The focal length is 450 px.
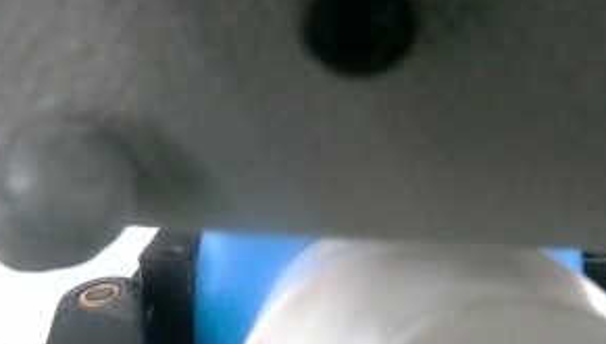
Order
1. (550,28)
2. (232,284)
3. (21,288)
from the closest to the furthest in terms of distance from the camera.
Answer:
1. (550,28)
2. (232,284)
3. (21,288)

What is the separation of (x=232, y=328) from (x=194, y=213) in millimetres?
37

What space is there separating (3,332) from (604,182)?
0.356 meters

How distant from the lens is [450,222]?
0.169ft

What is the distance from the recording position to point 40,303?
0.980 feet

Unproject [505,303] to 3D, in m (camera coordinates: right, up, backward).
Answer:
(0.025, -0.016, -0.055)

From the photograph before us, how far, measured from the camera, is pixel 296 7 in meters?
0.042

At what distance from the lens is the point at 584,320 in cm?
5.5

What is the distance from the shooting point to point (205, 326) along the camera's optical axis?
85mm

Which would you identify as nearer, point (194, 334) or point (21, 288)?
point (194, 334)

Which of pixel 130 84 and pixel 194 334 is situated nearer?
pixel 130 84

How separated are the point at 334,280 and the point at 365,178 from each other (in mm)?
21

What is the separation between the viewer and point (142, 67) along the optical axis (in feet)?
0.148

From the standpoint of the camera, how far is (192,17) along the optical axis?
0.140 ft

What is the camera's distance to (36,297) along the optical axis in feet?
0.979

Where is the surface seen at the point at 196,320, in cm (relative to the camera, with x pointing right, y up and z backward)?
(-2.0, -2.9, -8.7)

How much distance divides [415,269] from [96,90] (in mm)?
45
